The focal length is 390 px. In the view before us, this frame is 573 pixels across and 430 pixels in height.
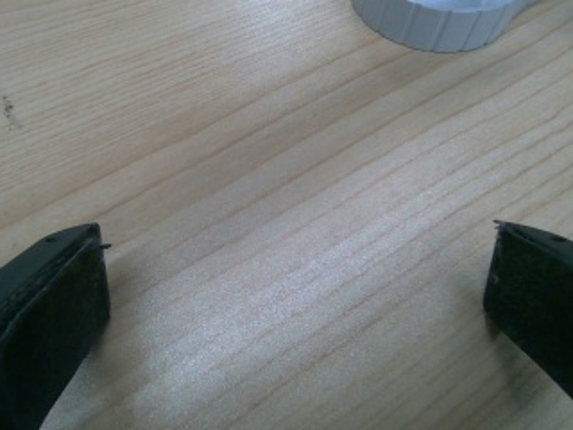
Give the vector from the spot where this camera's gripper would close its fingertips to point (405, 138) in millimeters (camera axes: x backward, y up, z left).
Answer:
(-7, 31, -36)

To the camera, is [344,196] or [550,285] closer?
[550,285]

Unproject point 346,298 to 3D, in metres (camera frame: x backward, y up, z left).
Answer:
(-0.098, -0.021, -0.015)

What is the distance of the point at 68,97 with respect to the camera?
0.120 metres

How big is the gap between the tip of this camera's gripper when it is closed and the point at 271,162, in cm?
2.3

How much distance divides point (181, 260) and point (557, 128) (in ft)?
0.394

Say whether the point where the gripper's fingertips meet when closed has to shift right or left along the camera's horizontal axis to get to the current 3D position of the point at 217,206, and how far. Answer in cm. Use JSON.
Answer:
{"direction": "left", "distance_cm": 1.9}

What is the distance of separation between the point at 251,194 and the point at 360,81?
56 millimetres

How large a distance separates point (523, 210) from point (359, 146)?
0.048m

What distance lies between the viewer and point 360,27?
0.467ft

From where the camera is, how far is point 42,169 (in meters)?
0.108

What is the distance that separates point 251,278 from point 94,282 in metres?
0.038

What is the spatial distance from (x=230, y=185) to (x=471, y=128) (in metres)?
0.077

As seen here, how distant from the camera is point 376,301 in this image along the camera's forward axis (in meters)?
0.098

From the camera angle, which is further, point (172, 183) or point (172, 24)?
point (172, 24)

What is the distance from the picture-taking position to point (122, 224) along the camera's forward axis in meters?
0.102

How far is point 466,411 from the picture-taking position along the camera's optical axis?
0.088 m

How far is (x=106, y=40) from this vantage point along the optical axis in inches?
5.23

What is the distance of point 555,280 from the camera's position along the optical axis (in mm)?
73

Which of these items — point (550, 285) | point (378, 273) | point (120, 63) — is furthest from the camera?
point (120, 63)

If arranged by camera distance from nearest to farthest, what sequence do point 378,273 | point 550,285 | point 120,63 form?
point 550,285, point 378,273, point 120,63

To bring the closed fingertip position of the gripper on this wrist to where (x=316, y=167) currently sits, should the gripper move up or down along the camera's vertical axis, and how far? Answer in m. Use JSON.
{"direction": "up", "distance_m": 0.021}

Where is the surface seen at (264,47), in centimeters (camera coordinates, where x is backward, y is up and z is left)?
(-13.5, 5.8, 0.8)

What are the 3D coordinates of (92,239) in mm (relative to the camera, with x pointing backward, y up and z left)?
(-75, -5, 39)

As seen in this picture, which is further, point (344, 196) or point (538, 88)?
point (538, 88)

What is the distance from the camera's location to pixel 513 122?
12.6 cm

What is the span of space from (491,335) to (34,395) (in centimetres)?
9.6
